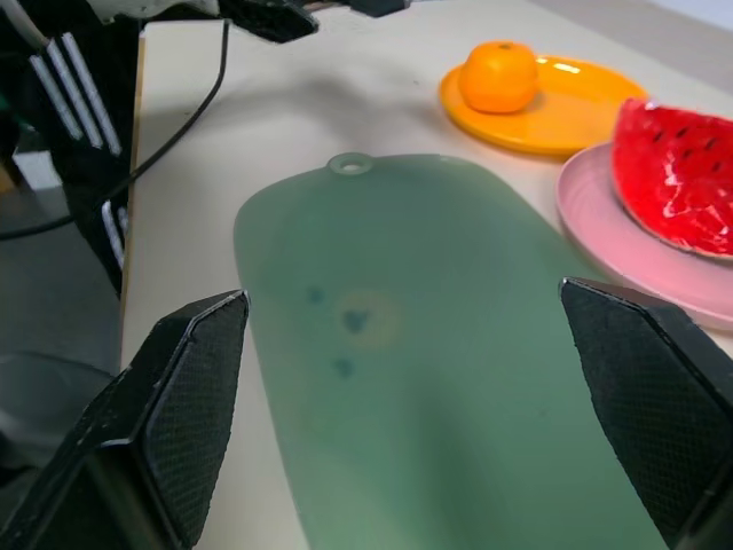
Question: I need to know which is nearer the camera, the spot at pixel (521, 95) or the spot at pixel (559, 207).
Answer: spot at pixel (559, 207)

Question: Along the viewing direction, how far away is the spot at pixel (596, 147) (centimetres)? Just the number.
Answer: 36.7

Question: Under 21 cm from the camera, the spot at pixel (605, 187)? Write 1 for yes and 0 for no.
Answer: 0

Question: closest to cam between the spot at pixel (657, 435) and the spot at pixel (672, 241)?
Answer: spot at pixel (657, 435)

